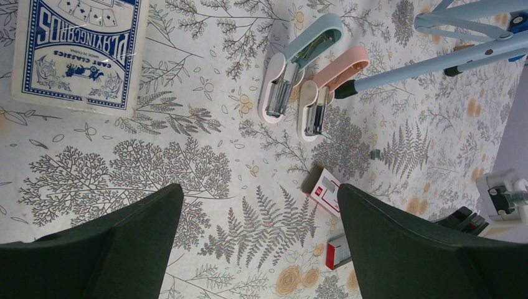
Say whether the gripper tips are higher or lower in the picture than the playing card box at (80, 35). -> lower
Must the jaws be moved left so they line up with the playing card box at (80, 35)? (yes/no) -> yes
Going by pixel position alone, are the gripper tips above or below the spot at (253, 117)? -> below
